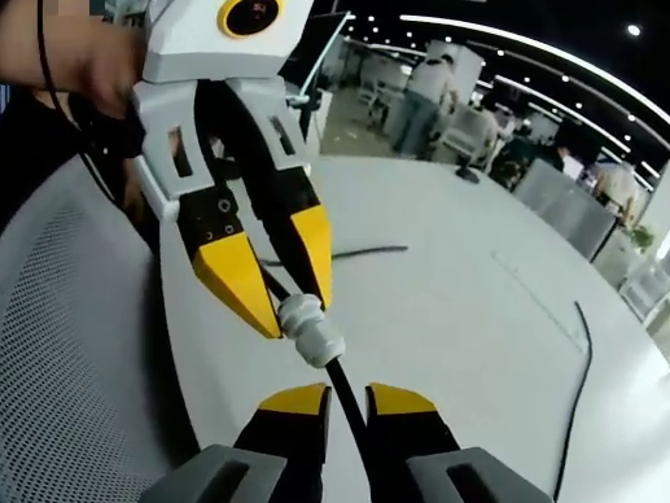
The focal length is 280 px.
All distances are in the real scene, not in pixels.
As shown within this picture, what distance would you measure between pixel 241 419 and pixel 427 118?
11.672 ft

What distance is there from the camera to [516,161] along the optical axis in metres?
1.922

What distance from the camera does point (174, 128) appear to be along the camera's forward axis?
0.309 ft

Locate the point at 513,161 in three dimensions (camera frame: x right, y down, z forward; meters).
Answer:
(1.575, -0.796, 1.953)

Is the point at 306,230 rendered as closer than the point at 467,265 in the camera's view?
Yes

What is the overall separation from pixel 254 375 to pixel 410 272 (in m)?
0.265

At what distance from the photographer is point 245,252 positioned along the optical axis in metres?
0.105

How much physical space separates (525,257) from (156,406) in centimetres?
72.9

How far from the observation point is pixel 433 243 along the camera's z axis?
1.574 feet

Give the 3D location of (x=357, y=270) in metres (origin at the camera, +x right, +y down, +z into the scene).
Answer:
(0.030, 0.026, 0.372)

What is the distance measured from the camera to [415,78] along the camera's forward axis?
9.481ft

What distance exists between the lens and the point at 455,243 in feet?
1.645

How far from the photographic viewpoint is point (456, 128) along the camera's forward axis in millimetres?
2599

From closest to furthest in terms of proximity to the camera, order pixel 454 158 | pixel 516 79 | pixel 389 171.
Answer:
pixel 389 171, pixel 454 158, pixel 516 79

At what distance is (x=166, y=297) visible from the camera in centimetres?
26.0

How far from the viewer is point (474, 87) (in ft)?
13.861

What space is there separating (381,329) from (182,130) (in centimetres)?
27.7

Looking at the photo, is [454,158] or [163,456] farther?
[454,158]

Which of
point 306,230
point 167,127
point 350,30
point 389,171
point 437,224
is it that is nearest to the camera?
point 167,127

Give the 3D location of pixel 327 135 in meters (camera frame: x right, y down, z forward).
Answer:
(-0.103, -1.506, 3.341)

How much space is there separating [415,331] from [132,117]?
330mm

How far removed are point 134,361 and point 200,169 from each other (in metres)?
0.212

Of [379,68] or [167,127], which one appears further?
[379,68]
